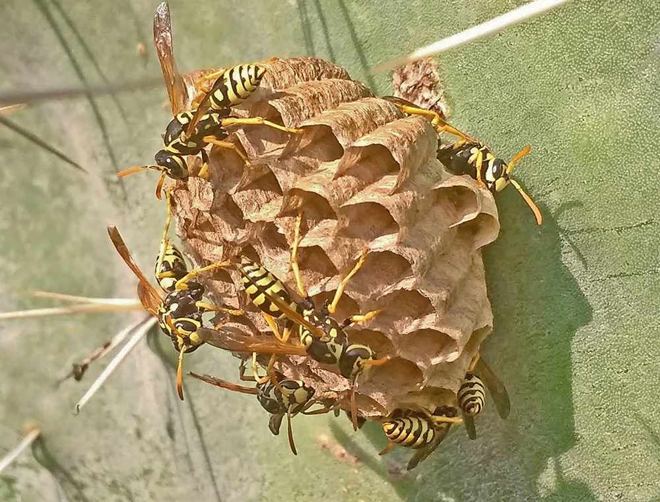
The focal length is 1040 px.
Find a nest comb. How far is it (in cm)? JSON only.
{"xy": [344, 218], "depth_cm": 11.5}
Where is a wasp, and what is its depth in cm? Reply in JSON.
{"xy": [328, 327], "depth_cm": 11.5}
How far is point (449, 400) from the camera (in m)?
0.133
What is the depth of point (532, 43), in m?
0.131
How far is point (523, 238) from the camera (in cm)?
13.4
